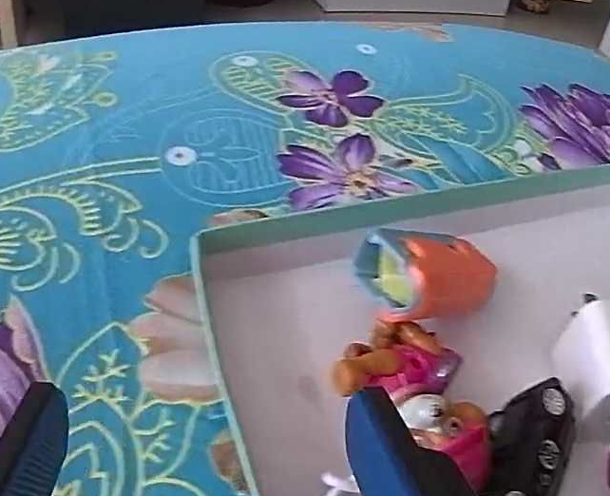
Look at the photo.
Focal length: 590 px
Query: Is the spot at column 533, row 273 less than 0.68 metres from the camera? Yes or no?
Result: Yes.
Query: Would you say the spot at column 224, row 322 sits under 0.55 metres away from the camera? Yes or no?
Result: Yes.
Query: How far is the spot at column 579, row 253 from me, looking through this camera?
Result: Approximately 0.293 metres.
